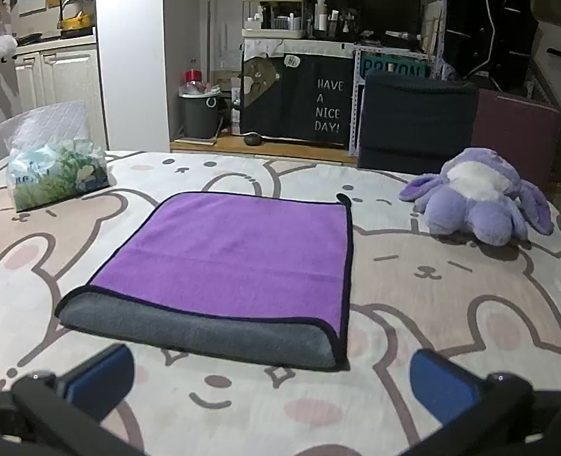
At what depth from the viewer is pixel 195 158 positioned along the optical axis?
823 millimetres

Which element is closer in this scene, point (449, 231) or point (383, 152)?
point (449, 231)

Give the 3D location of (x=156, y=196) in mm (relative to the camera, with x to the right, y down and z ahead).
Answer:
(-202, -53, 680)

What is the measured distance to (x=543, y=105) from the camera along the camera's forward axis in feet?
5.736

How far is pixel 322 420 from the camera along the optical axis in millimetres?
328

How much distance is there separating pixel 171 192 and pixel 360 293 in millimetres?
372

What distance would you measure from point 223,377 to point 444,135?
1213 mm

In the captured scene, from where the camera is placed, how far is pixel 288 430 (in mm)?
319

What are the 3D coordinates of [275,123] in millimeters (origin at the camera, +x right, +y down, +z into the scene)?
(-27, -590, 2373)

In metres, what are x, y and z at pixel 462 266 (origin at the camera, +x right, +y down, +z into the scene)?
(0.241, 0.048, 0.530)

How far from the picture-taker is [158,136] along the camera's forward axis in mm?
2423

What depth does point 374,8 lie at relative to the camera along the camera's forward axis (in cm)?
223.6

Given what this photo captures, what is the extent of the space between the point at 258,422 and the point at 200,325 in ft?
0.379

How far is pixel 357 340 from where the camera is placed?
0.413 meters

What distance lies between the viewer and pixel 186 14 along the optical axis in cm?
230.7

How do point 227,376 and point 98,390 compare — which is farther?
point 227,376

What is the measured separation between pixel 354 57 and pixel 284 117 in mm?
520

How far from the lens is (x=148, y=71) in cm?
222.4

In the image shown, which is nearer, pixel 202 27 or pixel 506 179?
pixel 506 179

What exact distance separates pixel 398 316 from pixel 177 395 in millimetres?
245

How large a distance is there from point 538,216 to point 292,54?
183.7 cm

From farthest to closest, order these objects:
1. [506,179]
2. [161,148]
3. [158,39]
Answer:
[161,148] > [158,39] > [506,179]

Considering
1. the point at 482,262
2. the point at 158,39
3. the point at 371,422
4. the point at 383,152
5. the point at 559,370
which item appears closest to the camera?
the point at 371,422
